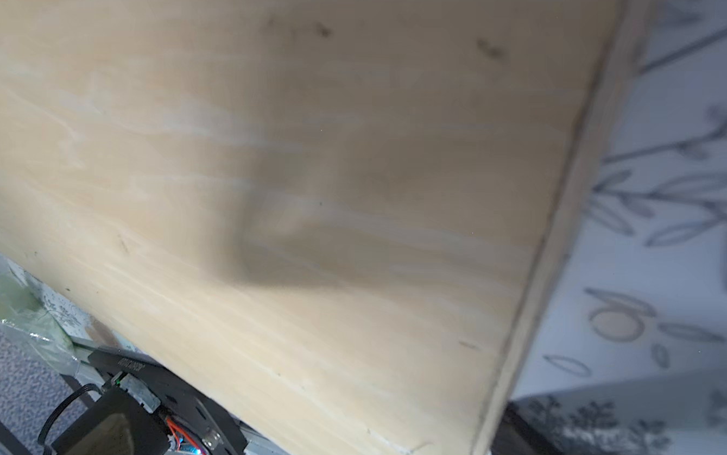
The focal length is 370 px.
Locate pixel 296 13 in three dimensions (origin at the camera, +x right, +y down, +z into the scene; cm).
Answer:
(-1.2, -3.4, 6.1)

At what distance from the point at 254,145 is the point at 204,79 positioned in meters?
0.02

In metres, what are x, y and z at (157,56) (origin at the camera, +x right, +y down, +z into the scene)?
(-0.047, -0.036, 0.076)

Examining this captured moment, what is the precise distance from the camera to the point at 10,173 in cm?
16.0

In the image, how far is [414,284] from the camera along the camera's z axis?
86 millimetres

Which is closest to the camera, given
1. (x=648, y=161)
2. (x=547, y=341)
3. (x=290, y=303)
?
(x=648, y=161)

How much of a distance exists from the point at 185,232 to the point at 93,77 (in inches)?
1.90

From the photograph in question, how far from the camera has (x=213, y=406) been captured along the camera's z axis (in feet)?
0.67

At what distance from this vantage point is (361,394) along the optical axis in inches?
4.61

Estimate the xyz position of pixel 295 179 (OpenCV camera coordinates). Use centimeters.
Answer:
(-1.6, -1.0, 8.2)

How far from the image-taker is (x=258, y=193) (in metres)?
0.09

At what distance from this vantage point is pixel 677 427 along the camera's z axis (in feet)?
0.27

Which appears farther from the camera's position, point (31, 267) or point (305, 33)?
point (31, 267)

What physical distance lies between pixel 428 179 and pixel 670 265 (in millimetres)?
39

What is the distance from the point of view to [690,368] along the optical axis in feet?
0.24

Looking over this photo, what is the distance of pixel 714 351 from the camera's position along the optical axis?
70mm

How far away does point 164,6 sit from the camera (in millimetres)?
69

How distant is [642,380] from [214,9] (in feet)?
0.34

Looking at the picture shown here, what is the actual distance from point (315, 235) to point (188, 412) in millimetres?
196

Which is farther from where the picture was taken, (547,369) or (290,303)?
(290,303)

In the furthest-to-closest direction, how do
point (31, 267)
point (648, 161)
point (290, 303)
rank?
point (31, 267) > point (290, 303) > point (648, 161)

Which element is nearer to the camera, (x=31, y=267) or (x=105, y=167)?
(x=105, y=167)

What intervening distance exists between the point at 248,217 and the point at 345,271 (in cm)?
2.9
